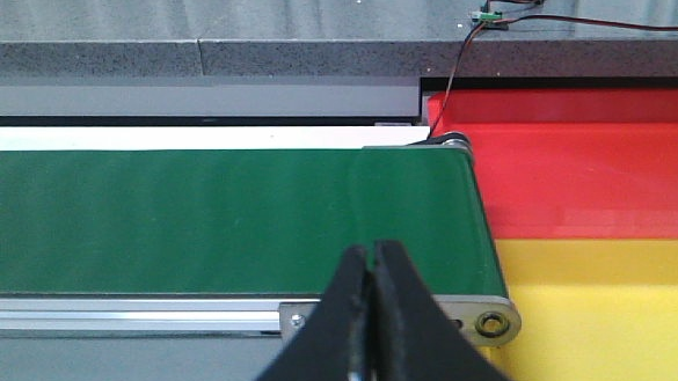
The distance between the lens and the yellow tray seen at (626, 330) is 33.7cm.
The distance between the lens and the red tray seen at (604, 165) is 51.3cm.
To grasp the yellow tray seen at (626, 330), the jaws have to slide right.
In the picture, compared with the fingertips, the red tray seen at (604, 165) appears higher.
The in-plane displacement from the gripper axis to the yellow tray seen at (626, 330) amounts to 14.7cm to the right and 15.6cm down.
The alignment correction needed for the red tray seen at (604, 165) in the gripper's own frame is 20.6cm to the right and 13.6cm down.
